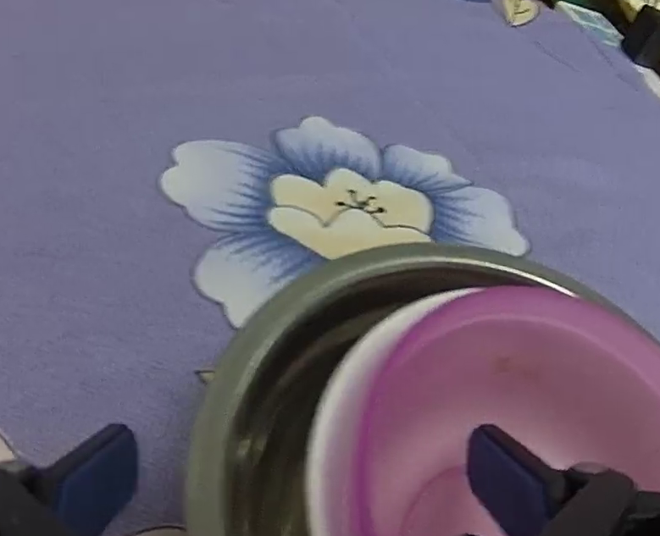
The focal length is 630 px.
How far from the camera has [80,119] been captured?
0.783 feet

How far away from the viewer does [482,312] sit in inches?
5.32

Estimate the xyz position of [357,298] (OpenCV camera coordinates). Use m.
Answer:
(0.007, 0.007, 0.152)

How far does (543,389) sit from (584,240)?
0.136m

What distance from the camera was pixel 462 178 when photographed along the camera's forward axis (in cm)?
27.1

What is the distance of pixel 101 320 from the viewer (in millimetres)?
177

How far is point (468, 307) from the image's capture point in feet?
0.440

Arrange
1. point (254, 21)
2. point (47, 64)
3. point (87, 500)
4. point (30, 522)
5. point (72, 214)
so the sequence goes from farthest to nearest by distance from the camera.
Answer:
1. point (254, 21)
2. point (47, 64)
3. point (72, 214)
4. point (87, 500)
5. point (30, 522)

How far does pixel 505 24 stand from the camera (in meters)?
0.424

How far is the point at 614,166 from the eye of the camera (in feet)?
1.053

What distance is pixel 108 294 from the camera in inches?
7.25

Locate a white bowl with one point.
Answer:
[340,398]

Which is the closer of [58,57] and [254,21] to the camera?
[58,57]

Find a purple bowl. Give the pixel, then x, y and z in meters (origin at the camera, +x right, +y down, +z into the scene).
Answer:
(551, 364), at (0.054, 0.023, 0.146)

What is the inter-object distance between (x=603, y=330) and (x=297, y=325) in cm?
7.4

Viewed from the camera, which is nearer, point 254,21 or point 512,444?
point 512,444

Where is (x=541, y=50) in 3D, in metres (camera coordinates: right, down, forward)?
(0.149, -0.153, 0.408)

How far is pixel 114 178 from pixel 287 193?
0.212 ft

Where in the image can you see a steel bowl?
(230, 398)

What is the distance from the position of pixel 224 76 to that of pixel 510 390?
0.670 ft
